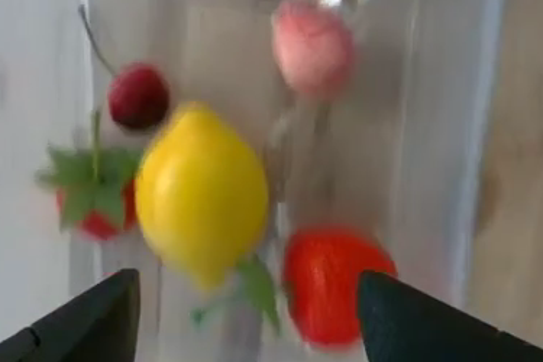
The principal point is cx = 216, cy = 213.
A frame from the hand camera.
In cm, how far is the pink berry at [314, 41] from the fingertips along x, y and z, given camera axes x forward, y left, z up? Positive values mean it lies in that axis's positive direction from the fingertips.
(3.3, -2.0, 7.1)
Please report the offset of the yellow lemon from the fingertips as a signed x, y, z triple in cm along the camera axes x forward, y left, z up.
(3.3, 1.5, 2.9)
